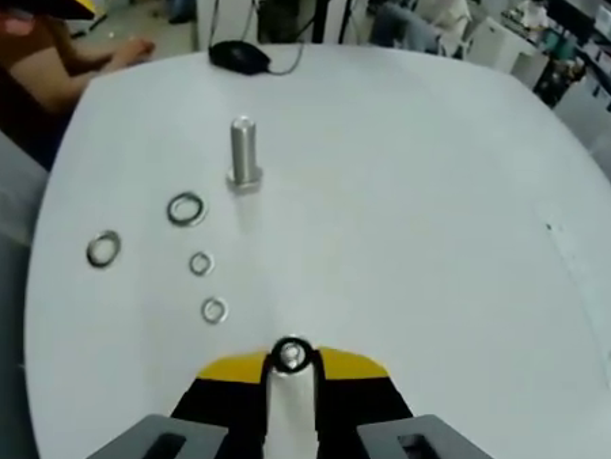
How far back from the lens is the spot at x=418, y=208? A rough figure will do.
27 cm.
Find the depth of the spot at x=350, y=315. A rough figure will do.
20 cm.
Distance from the spot at x=340, y=270 to the spot at x=350, y=315? A rough figure will do.
4 cm.
I want to know how far the spot at x=478, y=137 is from the camera. A rough figure will do.
37 cm.
